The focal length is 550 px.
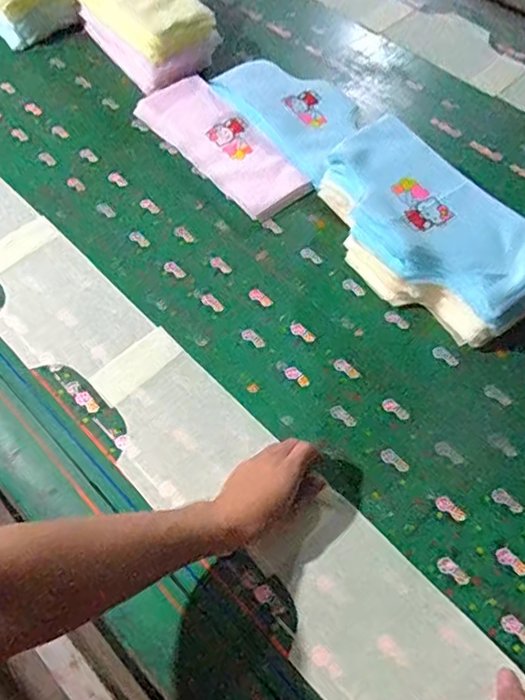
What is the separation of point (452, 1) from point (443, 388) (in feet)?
3.03

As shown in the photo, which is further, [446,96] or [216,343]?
[446,96]

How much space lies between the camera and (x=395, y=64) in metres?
1.01

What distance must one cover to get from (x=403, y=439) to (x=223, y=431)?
0.21m

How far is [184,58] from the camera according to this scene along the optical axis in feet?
3.11

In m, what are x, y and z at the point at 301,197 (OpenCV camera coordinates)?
(0.059, -0.229, 0.822)

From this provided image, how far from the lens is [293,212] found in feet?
2.67

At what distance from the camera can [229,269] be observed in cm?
76.5

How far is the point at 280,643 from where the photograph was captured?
53.2 cm

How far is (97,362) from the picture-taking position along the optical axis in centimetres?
68.3

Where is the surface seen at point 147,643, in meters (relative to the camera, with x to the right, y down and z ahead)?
(-0.112, 0.285, 0.531)

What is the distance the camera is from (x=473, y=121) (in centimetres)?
92.5

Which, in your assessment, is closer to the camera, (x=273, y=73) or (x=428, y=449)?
(x=428, y=449)

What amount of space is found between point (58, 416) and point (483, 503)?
1.604 feet

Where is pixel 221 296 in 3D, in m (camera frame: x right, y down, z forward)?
(-0.055, -0.072, 0.739)

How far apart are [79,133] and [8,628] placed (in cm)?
80.0

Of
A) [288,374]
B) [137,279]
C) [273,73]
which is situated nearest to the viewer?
[288,374]

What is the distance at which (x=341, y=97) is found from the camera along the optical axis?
92.1 cm

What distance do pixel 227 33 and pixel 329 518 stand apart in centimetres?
98.2

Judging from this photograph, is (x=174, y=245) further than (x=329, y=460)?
Yes

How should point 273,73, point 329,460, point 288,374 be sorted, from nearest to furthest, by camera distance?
point 329,460 → point 288,374 → point 273,73

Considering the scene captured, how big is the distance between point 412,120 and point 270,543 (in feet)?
2.42

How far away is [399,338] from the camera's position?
0.70 meters
